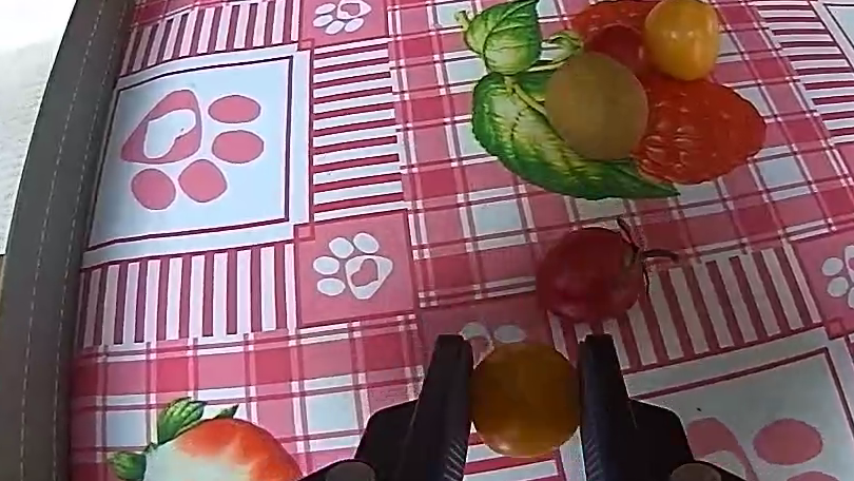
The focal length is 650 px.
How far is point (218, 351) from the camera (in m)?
0.140
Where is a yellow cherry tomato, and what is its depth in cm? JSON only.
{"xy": [679, 35], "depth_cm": 18.1}
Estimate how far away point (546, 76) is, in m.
0.191
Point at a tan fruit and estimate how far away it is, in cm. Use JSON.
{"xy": [598, 107], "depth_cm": 16.0}
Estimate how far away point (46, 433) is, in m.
0.112
